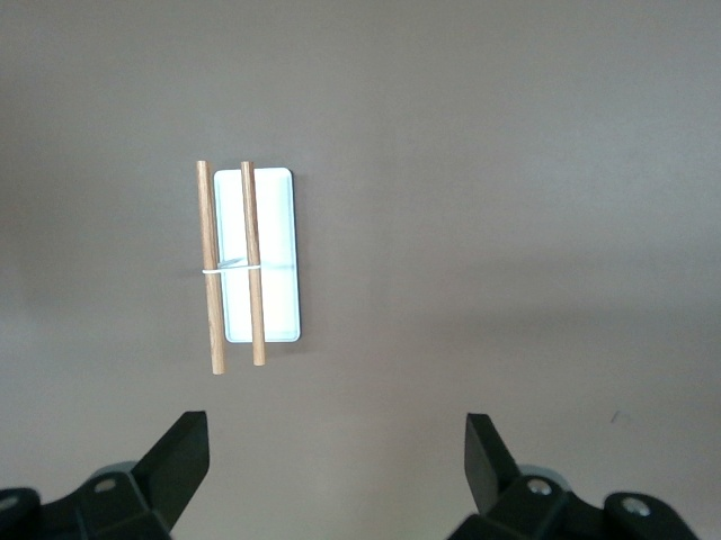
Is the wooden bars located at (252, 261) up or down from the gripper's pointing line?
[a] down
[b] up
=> b
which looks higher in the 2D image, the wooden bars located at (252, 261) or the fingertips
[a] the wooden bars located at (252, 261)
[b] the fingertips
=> a
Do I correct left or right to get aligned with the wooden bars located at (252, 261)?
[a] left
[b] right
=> a
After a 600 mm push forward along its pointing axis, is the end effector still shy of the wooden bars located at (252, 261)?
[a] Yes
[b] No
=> b
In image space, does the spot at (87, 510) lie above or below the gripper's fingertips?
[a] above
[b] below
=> b
